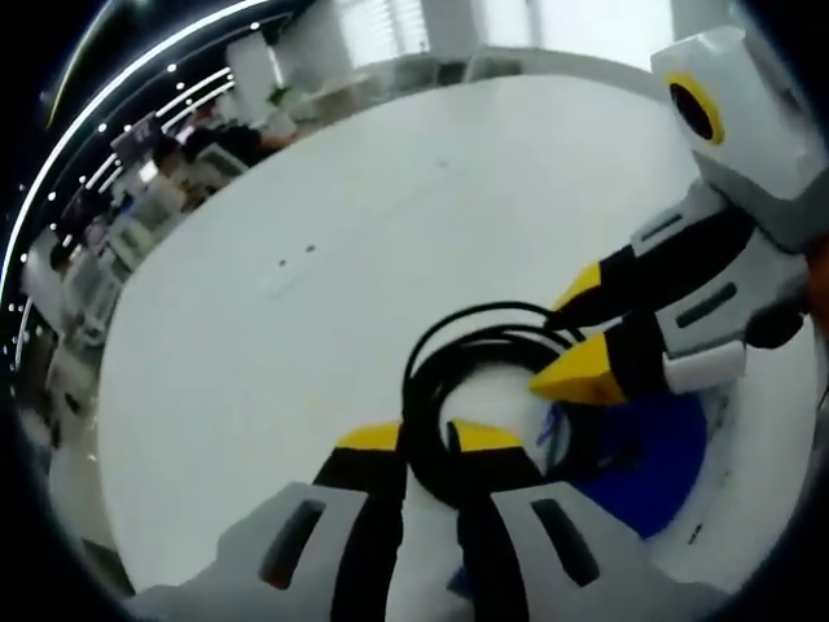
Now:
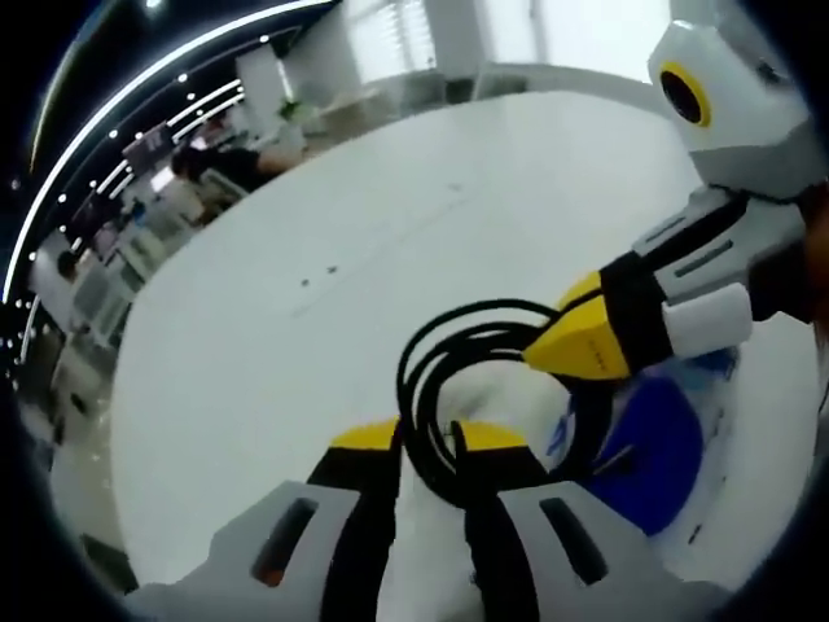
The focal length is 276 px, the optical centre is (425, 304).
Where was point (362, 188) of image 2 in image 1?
[348, 167]
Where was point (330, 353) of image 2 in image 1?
[311, 334]
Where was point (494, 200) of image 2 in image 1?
[484, 176]
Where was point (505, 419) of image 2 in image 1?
[498, 404]
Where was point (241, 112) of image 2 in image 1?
[230, 100]
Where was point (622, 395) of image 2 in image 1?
hidden
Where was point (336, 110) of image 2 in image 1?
[325, 95]
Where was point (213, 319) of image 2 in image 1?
[195, 305]
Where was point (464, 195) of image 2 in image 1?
[453, 171]
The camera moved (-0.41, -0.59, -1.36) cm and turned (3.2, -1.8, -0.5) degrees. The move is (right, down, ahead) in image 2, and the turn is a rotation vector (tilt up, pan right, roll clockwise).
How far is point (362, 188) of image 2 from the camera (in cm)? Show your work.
In image 1: (348, 167)
Lens distortion: too large to triangulate
Estimated depth ~ 41.3 cm
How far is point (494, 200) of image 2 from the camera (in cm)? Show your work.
In image 1: (484, 176)
Lens distortion: too large to triangulate
Estimated depth ~ 31.1 cm
